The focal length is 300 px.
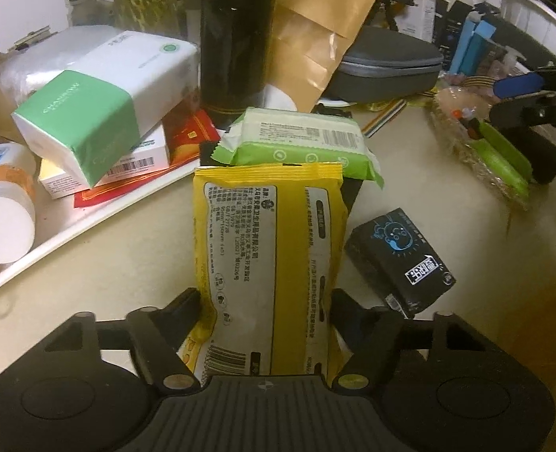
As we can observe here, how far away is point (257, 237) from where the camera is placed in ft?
0.43

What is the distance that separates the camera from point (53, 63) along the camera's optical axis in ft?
0.62

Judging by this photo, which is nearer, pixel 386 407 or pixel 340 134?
pixel 386 407

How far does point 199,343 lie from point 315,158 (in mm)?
121

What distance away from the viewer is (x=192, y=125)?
0.25 m

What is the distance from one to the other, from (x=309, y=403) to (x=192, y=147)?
227 mm

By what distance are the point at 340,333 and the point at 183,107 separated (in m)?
0.23

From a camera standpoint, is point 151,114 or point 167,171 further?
point 167,171

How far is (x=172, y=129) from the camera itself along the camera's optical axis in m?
0.24

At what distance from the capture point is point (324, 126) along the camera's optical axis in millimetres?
192

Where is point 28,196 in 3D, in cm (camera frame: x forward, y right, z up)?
(15.1, -17.5, 2.1)

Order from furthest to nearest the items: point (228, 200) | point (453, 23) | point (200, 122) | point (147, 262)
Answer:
point (453, 23)
point (200, 122)
point (147, 262)
point (228, 200)

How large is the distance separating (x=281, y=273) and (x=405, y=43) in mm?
383

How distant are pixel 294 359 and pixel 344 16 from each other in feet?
1.00

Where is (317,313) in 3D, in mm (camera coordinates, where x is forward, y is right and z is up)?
(125, 18, -38)

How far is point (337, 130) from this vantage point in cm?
19.1

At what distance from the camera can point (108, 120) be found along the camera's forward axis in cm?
15.4

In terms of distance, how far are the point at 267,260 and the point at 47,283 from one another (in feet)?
0.54

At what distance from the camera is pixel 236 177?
14.5 centimetres

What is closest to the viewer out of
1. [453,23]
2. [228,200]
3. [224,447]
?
[224,447]

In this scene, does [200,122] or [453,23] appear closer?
[200,122]

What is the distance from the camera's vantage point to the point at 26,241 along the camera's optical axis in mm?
147

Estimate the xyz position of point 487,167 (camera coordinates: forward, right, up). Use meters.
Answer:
(0.280, 0.250, 0.069)
